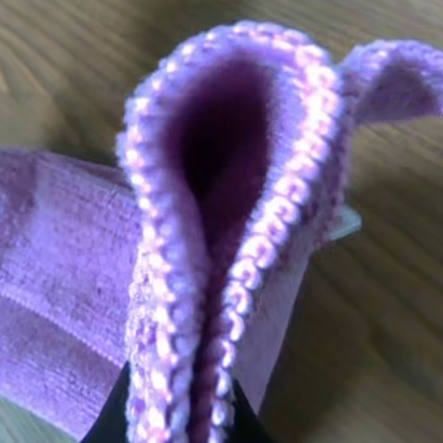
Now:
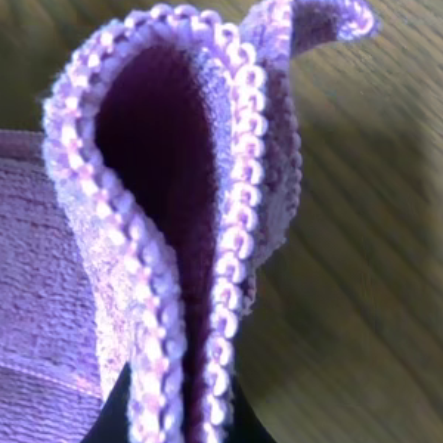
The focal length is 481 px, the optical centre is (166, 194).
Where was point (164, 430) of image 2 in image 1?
on the gripper
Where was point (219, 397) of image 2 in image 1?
on the gripper
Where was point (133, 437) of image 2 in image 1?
on the gripper
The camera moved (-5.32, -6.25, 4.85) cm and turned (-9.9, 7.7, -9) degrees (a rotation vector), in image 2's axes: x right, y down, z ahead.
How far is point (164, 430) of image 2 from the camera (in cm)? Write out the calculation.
Same point in image 1: it moves with the camera, so can't triangulate
Depth by eye: about 6.3 cm
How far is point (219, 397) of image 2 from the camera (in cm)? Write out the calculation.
Same point in image 1: it moves with the camera, so can't triangulate
Depth by eye: about 6.6 cm
